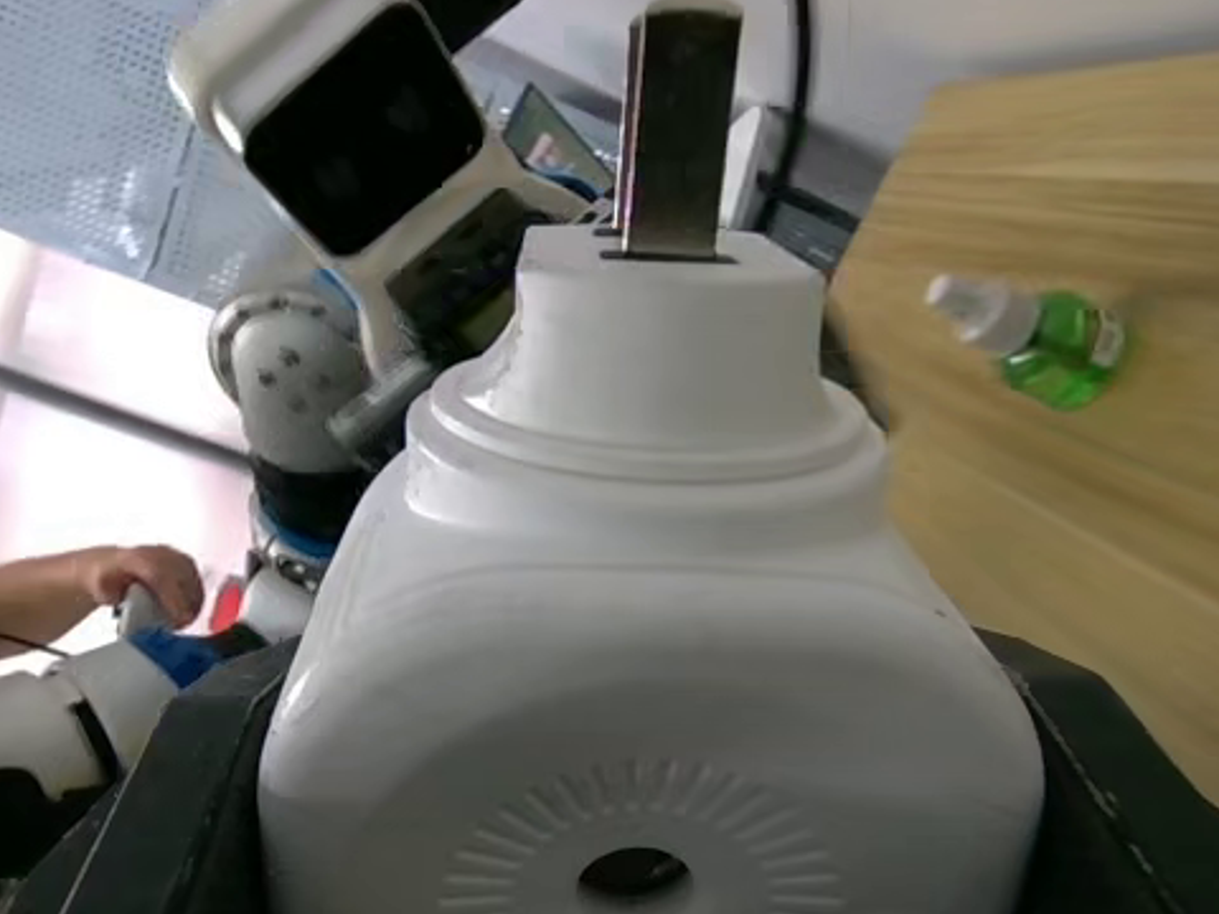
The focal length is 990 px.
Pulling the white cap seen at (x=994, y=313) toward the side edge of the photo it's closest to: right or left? right
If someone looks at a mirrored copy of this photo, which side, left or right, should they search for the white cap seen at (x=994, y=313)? left
